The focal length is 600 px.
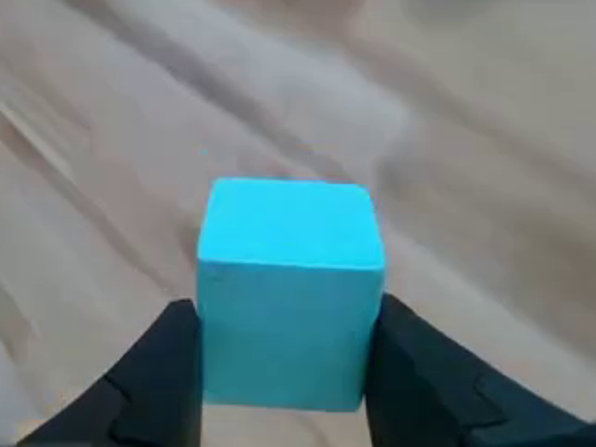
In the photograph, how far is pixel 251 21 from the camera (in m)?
0.29

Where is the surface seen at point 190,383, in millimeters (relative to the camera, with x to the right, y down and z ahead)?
(-14, 21, 78)

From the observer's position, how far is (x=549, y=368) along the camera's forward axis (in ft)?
0.71

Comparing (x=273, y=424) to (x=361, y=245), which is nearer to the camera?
(x=361, y=245)

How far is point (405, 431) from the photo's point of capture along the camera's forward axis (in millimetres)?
82

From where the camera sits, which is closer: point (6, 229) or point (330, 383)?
point (330, 383)

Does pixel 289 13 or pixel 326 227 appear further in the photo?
pixel 289 13

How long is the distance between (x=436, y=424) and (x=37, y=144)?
357 mm

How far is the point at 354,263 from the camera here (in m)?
0.09

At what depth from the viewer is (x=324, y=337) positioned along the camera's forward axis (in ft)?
0.32

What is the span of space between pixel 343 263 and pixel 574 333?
0.15m

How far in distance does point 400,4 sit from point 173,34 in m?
0.12

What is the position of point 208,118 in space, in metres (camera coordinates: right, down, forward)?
(-0.046, -0.053, 0.298)

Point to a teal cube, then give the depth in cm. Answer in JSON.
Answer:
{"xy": [289, 289], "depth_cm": 9.3}

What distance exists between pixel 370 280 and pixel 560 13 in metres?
0.17

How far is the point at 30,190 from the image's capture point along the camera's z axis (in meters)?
0.37

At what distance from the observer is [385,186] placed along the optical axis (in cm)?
25.1

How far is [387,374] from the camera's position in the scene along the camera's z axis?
0.289ft
